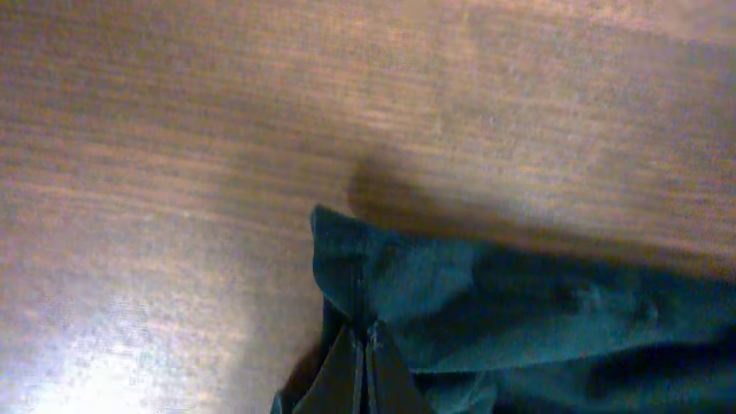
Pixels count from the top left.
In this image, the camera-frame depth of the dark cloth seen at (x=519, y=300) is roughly 0.161 metres.
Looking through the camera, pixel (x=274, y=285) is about 0.155 metres away.
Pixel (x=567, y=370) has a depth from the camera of 0.167 metres.
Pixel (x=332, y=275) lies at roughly 0.154 metres from the camera.
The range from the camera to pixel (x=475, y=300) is 0.160 metres.
